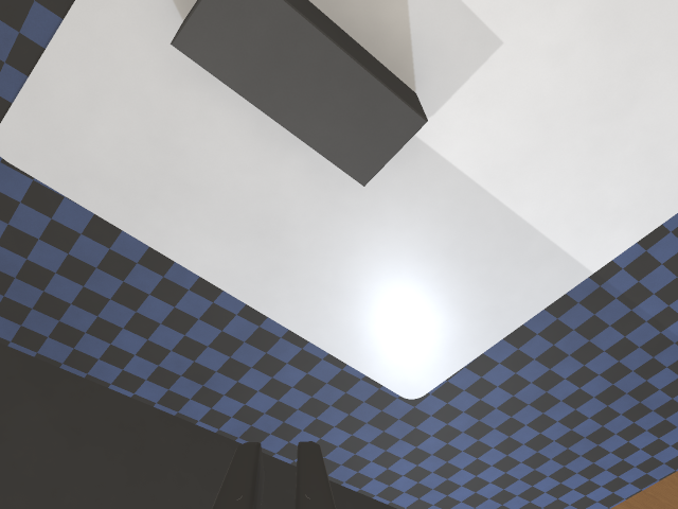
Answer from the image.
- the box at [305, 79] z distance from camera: 310 millimetres.
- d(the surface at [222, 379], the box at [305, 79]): 288 millimetres.
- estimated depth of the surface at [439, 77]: 357 millimetres.
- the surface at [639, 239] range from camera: 438 millimetres.
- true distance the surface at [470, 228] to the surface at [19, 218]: 312 millimetres.
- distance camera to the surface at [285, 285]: 445 millimetres.
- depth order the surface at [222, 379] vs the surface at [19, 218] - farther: The surface at [222, 379].
